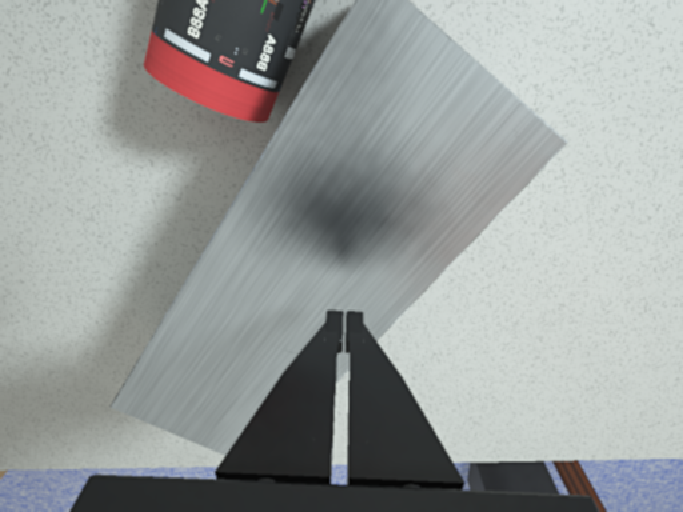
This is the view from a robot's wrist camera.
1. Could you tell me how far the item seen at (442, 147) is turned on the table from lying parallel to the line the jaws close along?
Approximately 56 degrees.
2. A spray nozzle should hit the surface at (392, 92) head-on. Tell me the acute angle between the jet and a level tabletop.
Approximately 90 degrees.
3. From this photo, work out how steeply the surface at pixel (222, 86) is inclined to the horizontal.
Approximately 21 degrees.
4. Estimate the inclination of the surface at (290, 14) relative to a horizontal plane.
Approximately 55 degrees.
